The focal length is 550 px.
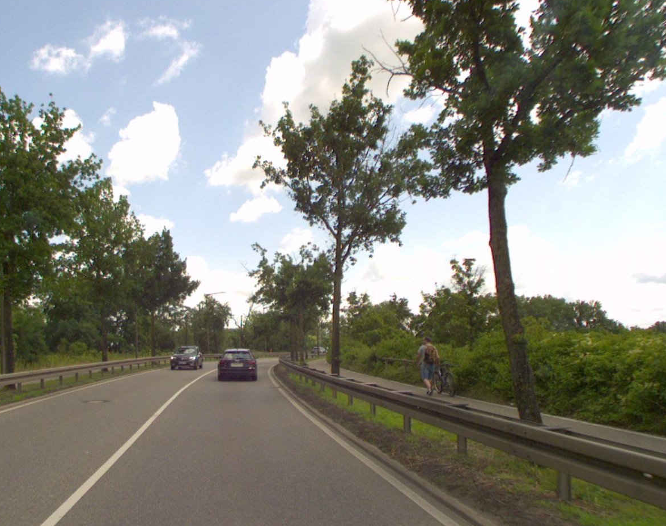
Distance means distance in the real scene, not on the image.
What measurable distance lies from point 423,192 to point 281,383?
1635 cm

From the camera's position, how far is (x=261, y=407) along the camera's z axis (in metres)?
13.6

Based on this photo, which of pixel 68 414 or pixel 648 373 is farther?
pixel 68 414

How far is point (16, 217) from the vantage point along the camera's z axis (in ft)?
49.3

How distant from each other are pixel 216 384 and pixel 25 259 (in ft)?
29.5

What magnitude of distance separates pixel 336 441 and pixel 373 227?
10649 mm

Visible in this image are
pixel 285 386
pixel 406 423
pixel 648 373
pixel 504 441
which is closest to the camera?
pixel 504 441

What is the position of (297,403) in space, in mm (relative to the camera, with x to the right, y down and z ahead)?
(-1017, 3768, 14682)

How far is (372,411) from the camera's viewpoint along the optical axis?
10873mm

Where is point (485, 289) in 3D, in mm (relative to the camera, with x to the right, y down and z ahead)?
(6070, 1238, 24679)

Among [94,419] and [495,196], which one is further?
[94,419]

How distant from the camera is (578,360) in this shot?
1146 centimetres

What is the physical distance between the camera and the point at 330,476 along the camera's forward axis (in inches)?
250

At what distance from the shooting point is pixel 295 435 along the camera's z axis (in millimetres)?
9412

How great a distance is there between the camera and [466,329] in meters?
22.9

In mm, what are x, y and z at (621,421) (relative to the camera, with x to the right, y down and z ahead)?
(4632, 2642, 9866)

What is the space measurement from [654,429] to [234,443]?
21.2ft

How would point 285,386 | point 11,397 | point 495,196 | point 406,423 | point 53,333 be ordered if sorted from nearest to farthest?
point 495,196
point 406,423
point 11,397
point 285,386
point 53,333

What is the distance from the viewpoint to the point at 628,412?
970cm

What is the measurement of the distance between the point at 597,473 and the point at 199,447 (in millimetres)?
5602

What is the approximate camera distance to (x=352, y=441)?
8697 mm

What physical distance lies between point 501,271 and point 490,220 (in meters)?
0.63

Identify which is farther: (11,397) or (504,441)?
(11,397)
